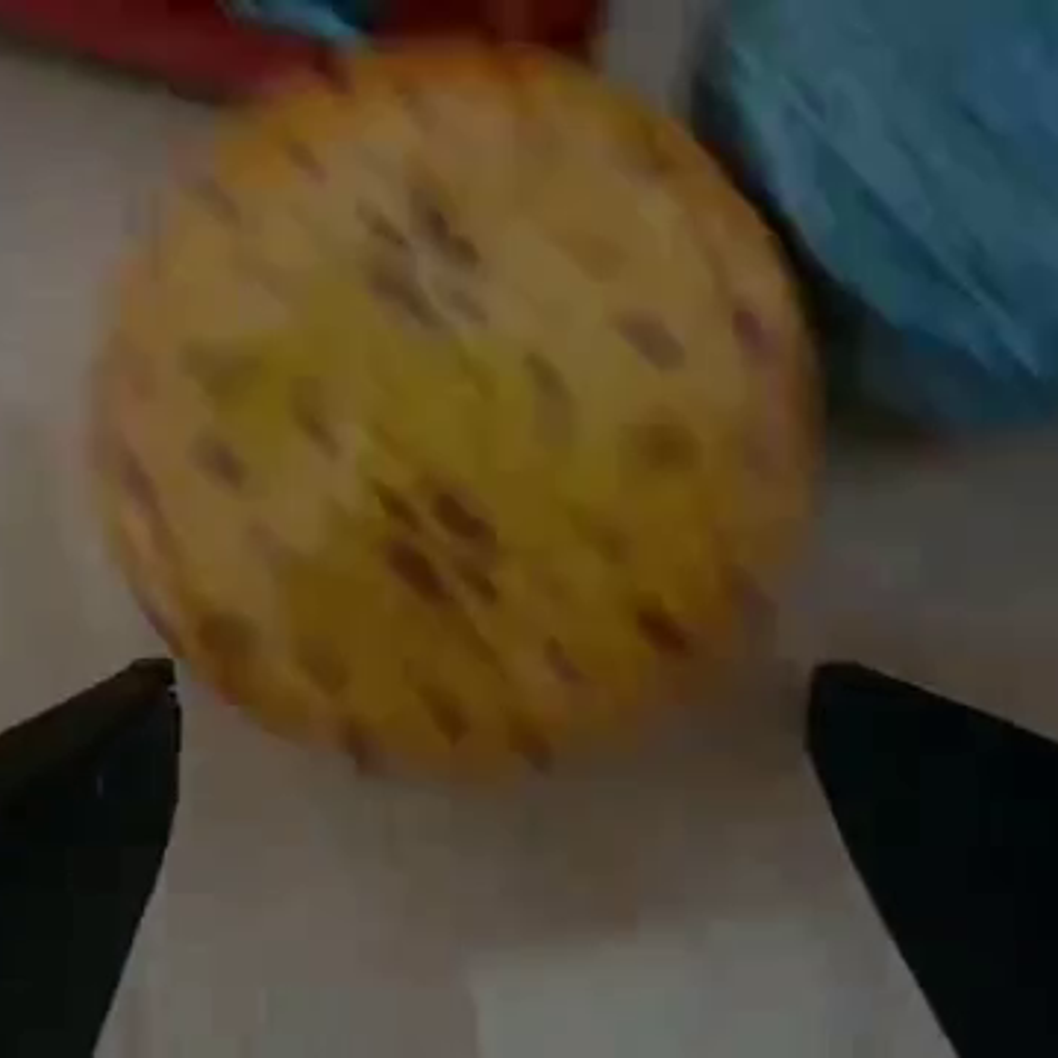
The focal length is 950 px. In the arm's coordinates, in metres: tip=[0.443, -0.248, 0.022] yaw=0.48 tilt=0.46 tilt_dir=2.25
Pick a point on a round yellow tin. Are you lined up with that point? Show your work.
Round yellow tin: pixel (456, 398)
Going straight down, the gripper lands at: (497, 703)
Gap right in the image ≈ -0.002 m
Gap up in the image ≈ 0.026 m
Image right, in the arm's axes = (cos(yaw), sin(yaw)) = (cos(0.48), sin(0.48)) = (0.887, 0.462)
Image up, in the arm's axes = (-sin(yaw), cos(yaw)) = (-0.462, 0.887)
Move = gap right × image right + gap up × image up = -0.002 × (0.887, 0.462) + 0.026 × (-0.462, 0.887) = (-0.014, 0.022) m
Target = tip + move = (0.443, -0.248) + (-0.014, 0.022) = (0.429, -0.226) m
Length of the move = √((-0.014)² + 0.022²) = 0.026 m
Lined up (within 0.02 m)? 0.026 ≥ 0.02, so no
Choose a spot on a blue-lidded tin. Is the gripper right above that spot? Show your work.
Blue-lidded tin: pixel (1053, 177)
Going straight down, the gripper lands at: (497, 703)
Gap right in the image ≈ 0.042 m
Gap up in the image ≈ 0.041 m
Image right, in the arm's axes = (cos(yaw), sin(yaw)) = (cos(0.48), sin(0.48)) = (0.887, 0.462)
Image up, in the arm's axes = (-sin(yaw), cos(yaw)) = (-0.462, 0.887)
Move = gap right × image right + gap up × image up = 0.042 × (0.887, 0.462) + 0.041 × (-0.462, 0.887) = (0.018, 0.056) m
Target = tip + move = (0.443, -0.248) + (0.018, 0.056) = (0.461, -0.192) m
Length of the move = √(0.018² + 0.056²) = 0.059 m
Lined up (within 0.02 m)? 0.059 ≥ 0.02, so no
